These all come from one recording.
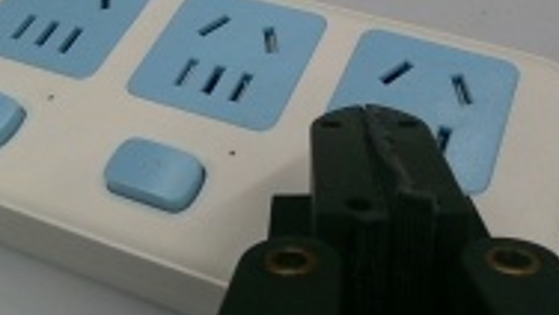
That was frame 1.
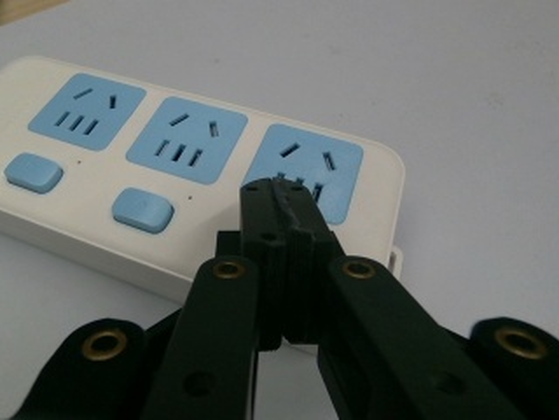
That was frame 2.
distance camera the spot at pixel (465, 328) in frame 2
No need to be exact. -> 13 centimetres
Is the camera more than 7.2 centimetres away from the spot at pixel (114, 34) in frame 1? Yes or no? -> Yes
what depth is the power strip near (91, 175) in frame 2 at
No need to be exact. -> 12 centimetres
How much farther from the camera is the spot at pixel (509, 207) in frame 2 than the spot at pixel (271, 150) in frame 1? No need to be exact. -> 3 centimetres
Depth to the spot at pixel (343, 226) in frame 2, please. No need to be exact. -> 12 centimetres
